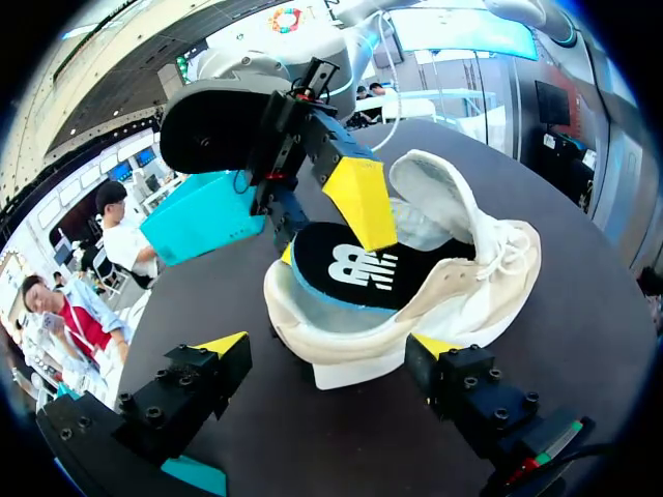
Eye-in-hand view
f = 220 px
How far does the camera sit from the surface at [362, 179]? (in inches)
about 3.5 inches
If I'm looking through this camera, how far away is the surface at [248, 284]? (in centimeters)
about 32.5 centimeters
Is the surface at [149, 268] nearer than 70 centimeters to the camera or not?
no
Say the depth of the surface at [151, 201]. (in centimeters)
about 278.5 centimeters
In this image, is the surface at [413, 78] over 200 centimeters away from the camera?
yes
